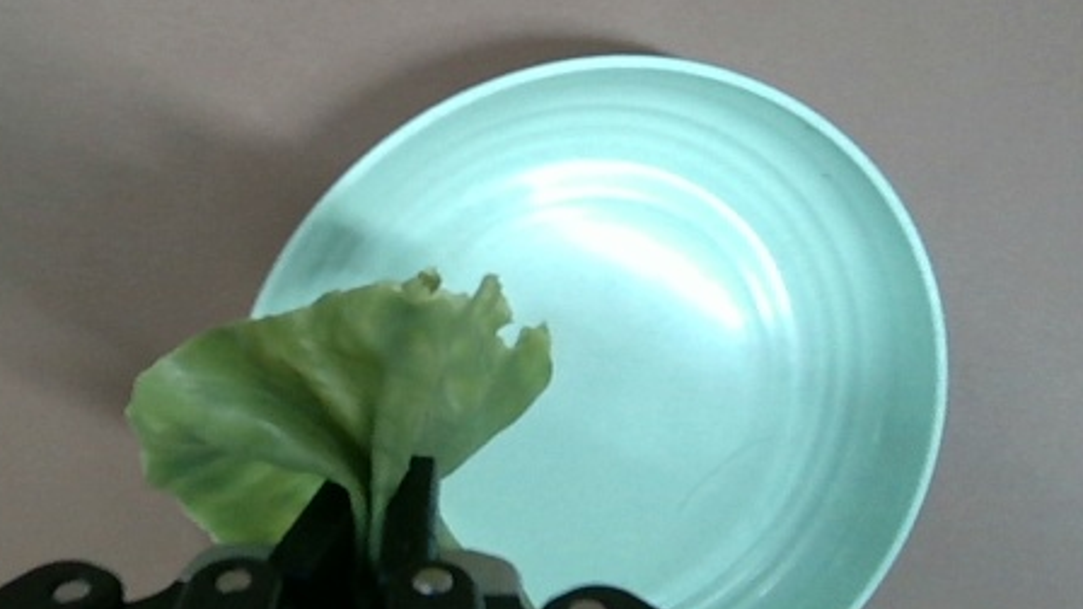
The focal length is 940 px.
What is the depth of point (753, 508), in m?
0.283
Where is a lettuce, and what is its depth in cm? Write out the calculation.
Location: (361, 380)
Edges: (160, 486), (550, 365)
Size in the image = √((550 - 160)² + (486 - 365)²) = 408 px
Actual size ≈ 6.6 cm
Depth = focal length · actual size / size in the image = 940 · 6.6 / 408 = 15.2 cm
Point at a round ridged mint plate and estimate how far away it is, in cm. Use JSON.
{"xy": [726, 450], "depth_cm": 27.9}
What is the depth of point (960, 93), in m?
0.278
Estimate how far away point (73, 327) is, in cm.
24.9
